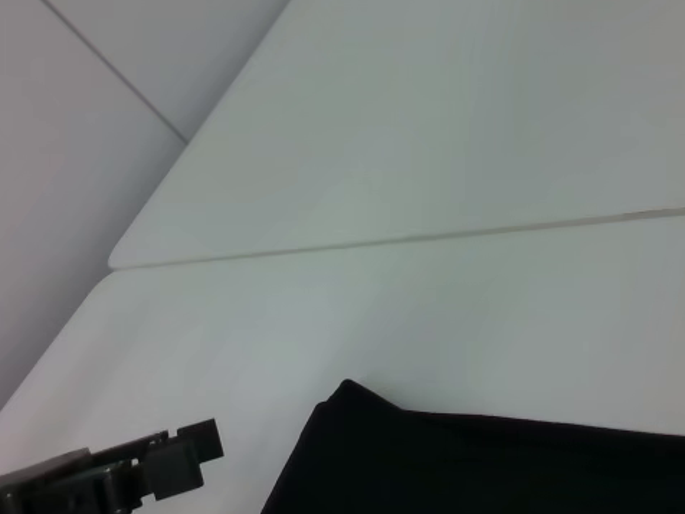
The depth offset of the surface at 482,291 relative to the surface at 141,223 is -39.0 cm.
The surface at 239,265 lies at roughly 65.3 cm from the camera.
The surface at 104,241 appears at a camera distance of 88.6 cm.
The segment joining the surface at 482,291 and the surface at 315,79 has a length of 40.4 cm.
